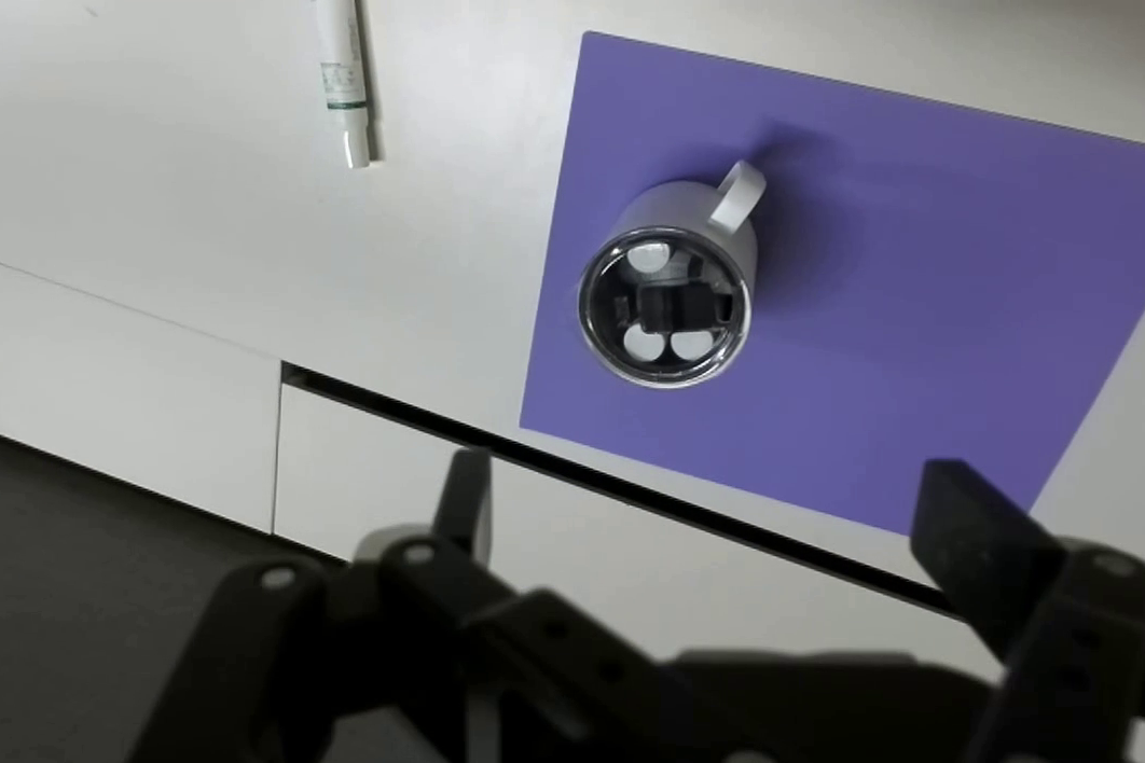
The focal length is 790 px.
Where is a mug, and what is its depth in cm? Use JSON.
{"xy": [667, 283], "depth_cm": 38.2}
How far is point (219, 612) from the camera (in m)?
0.100
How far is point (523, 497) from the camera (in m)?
0.582
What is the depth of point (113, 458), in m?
0.675
